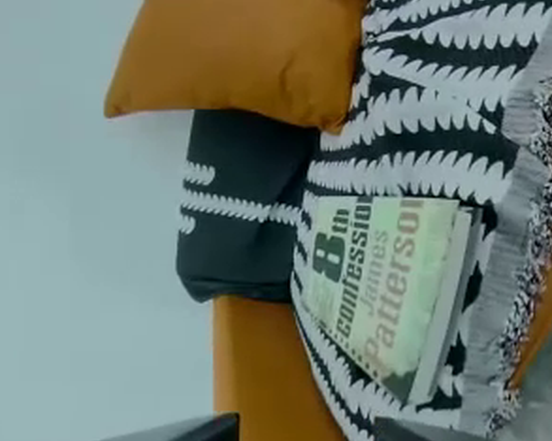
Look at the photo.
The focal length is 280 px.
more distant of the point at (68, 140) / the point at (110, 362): point at (110, 362)
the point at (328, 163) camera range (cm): 52.1
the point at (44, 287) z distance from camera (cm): 71.4
